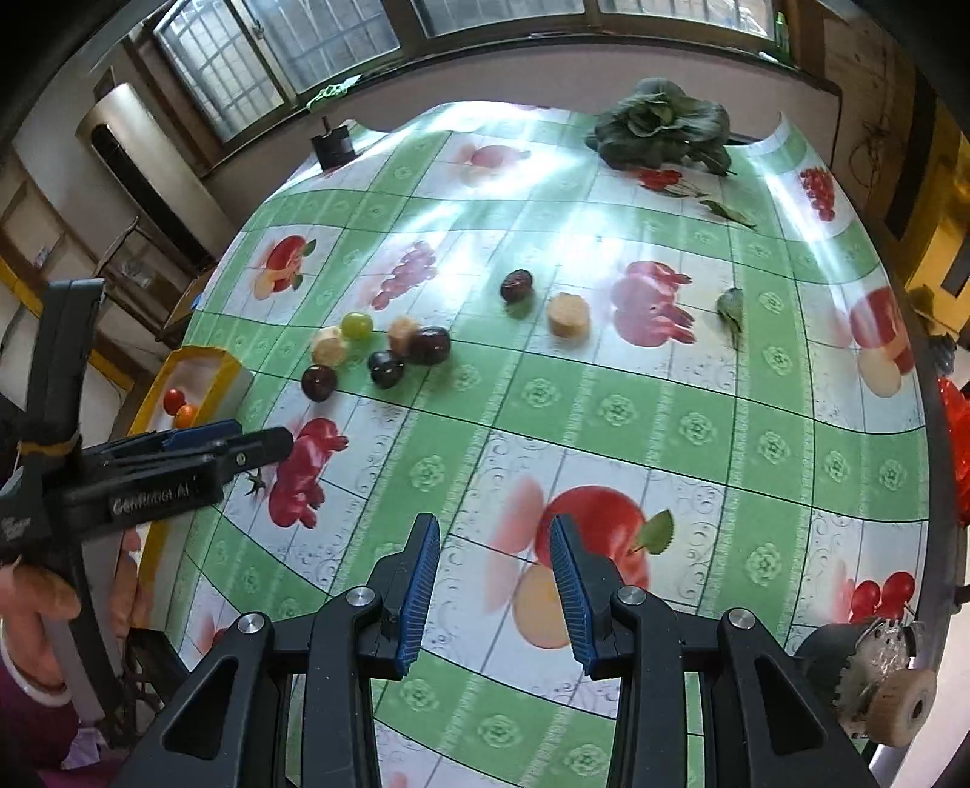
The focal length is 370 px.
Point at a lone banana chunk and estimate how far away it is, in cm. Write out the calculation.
Pixel: (568, 314)
Opposite edges: (545, 314), (591, 321)
Apparent size = sqrt((591 - 545)^2 + (321 - 314)^2) = 47 px
Real size ≈ 3.1 cm
Distance = focal length * real size / apparent size = 370 * 3.1 / 47 = 24.4 cm
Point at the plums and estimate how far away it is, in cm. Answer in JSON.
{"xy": [387, 368], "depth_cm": 24.7}
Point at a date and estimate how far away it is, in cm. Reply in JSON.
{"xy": [517, 285], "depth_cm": 25.4}
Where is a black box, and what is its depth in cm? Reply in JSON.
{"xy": [332, 146], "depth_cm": 39.5}
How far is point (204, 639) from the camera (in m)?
0.211
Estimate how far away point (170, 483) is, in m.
0.102
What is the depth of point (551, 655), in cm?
16.4
